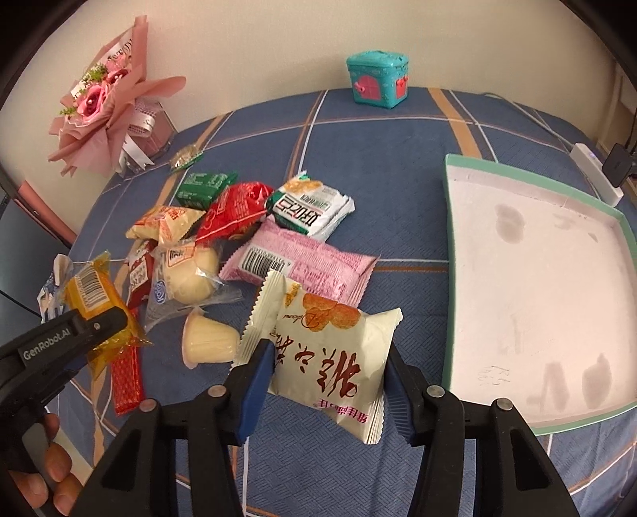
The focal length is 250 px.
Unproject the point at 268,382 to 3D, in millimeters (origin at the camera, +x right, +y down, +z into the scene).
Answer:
(-25, 47, 102)

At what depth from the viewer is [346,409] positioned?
95 mm

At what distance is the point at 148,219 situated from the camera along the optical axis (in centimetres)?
22.3

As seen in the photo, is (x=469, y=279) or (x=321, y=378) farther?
(x=469, y=279)

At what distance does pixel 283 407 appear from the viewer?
154 millimetres

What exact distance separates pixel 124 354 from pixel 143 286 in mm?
78

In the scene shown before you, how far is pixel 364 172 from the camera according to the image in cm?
23.5

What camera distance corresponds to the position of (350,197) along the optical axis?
22.4cm

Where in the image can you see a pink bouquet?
[108, 103]

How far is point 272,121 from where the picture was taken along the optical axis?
0.33 metres

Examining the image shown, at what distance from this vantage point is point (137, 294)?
8.08 inches

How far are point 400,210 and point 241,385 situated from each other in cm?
18.9

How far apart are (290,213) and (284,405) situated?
0.485ft

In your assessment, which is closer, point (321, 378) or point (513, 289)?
point (321, 378)

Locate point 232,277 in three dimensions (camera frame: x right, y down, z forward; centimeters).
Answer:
(-6.9, -0.2, 17.9)

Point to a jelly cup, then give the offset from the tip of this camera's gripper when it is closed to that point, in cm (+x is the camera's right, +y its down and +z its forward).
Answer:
(209, 342), offset (-8.2, 0.8, 2.8)

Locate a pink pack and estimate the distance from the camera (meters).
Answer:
(303, 267), 0.160 meters

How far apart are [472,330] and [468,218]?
0.10m

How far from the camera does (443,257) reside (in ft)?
0.59

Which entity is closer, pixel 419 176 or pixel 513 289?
pixel 513 289

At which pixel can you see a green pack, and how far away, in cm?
[203, 185], 25.0 cm

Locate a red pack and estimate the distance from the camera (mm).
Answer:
(235,207), 185 mm

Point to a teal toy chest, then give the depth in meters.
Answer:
[378,80], 0.256 meters
